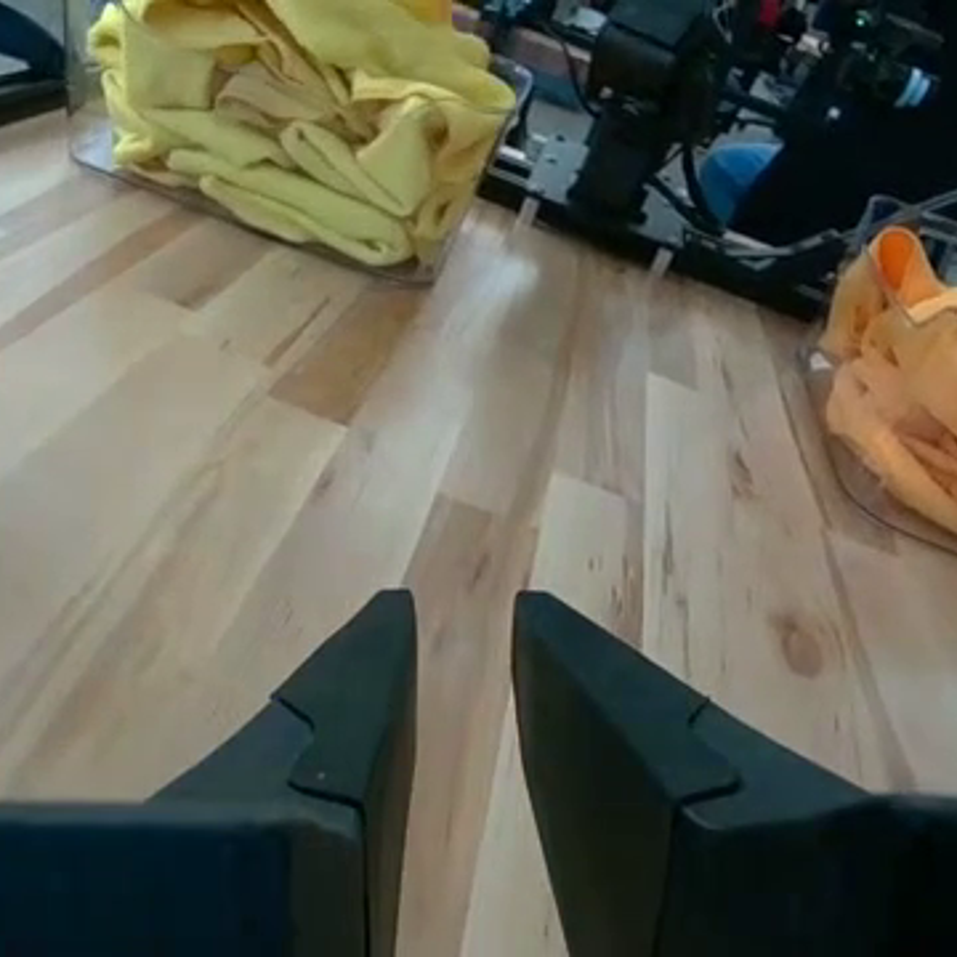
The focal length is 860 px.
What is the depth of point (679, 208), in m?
0.676
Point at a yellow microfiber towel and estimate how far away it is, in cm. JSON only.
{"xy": [315, 107], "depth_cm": 45.7}
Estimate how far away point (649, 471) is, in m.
0.408
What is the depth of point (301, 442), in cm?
34.6
